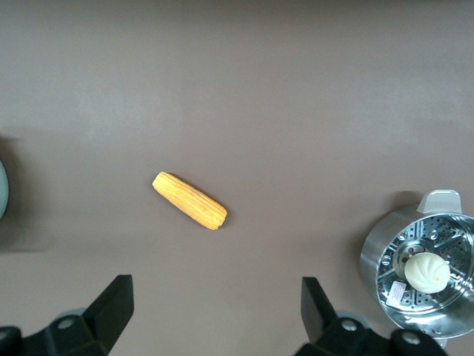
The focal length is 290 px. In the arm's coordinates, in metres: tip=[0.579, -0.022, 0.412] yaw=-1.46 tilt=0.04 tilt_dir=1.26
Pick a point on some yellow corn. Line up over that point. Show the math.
Yellow corn: pixel (183, 196)
Where the gripper would land: (238, 188)
Offset right in the image ≈ -0.104 m
Offset up in the image ≈ -0.010 m
Image right, in the arm's axes = (cos(yaw), sin(yaw)) = (cos(-1.46), sin(-1.46)) = (0.111, -0.994)
Image up, in the arm's axes = (-sin(yaw), cos(yaw)) = (0.994, 0.111)
Move = offset right × image right + offset up × image up = -0.104 × (0.111, -0.994) + (-0.010) × (0.994, 0.111) = (-0.021, 0.102) m
Target = tip + move = (0.579, -0.022) + (-0.021, 0.102) = (0.558, 0.080) m
Length of the move = √((-0.021)² + 0.102²) = 0.104 m
Lined up to begin with (within 0.02 m)? 0.104 ≥ 0.02, so no
